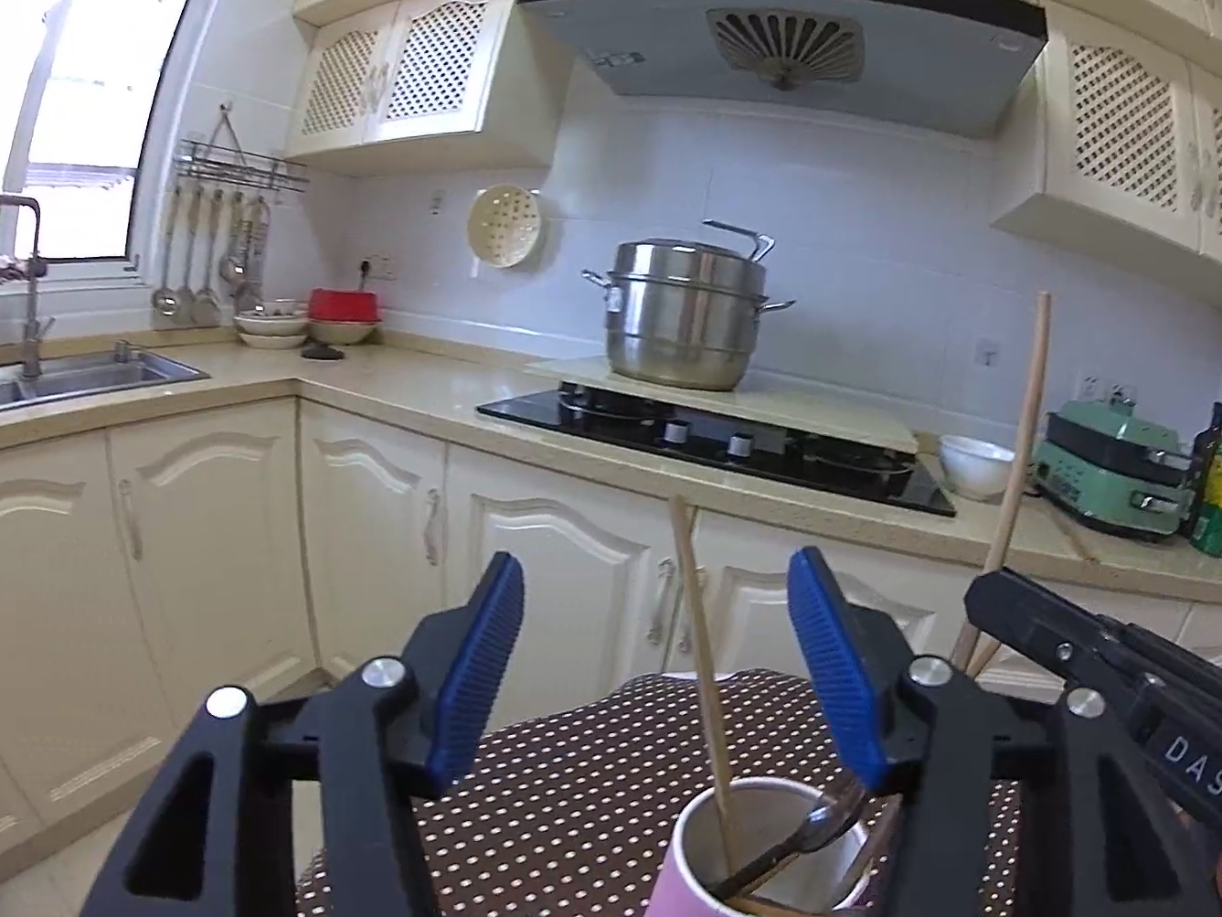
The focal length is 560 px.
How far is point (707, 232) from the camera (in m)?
1.087
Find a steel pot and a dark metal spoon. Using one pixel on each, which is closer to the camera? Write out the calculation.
Steel pot: at (690, 316), depth ≈ 91.1 cm
Dark metal spoon: at (818, 819), depth ≈ 15.0 cm
Compare the depths: 15.0 < 91.1
Closer to the camera: dark metal spoon
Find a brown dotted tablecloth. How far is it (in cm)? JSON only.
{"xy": [548, 824], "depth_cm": 26.3}
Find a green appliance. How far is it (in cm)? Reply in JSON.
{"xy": [1115, 467], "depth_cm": 65.8}
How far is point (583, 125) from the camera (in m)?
1.275
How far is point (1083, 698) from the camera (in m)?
0.060
